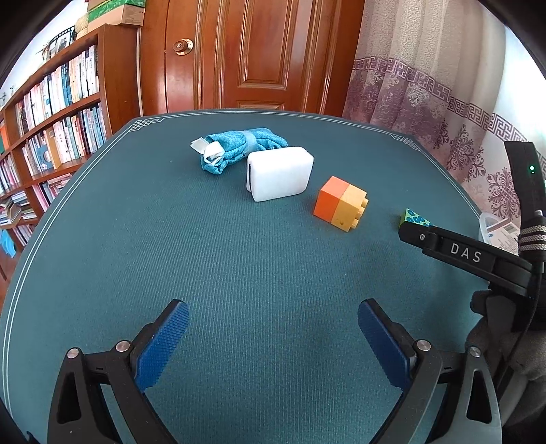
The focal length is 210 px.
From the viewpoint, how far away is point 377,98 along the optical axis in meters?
0.42

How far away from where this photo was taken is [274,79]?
63.1 centimetres

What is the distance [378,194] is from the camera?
24.2cm

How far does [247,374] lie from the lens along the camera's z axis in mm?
108

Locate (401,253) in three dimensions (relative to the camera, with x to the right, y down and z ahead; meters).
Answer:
(0.126, 0.013, 0.182)

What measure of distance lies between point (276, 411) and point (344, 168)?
28.6 cm

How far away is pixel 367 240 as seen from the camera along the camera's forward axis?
7.41 inches

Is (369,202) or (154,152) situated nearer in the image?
(369,202)

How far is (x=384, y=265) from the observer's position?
0.17 meters

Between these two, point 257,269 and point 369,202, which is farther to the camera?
point 369,202

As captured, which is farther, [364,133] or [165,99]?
[165,99]

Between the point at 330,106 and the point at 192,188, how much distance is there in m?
0.79

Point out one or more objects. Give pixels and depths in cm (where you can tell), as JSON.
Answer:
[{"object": "bookshelf", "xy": [51, 113]}, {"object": "green brick", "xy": [415, 217], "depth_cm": 19.8}]

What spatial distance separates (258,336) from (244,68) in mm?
844

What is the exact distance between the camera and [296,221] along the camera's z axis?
0.19 metres

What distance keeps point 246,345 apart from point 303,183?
0.521 ft

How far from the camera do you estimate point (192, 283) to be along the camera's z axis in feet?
0.47

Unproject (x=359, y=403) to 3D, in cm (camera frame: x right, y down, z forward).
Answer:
(5.5, 10.5, 9.7)
